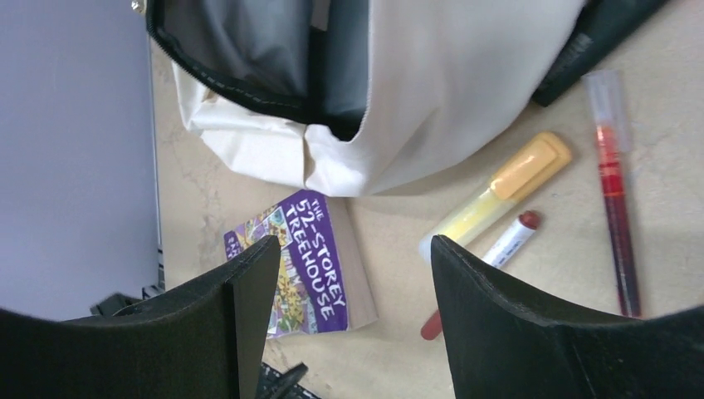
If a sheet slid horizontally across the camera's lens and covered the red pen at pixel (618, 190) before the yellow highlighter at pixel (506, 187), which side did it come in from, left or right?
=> right
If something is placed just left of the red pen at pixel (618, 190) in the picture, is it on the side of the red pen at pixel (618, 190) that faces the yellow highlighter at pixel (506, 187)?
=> yes
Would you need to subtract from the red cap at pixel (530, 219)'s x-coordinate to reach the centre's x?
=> yes
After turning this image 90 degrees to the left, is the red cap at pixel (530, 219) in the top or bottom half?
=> top
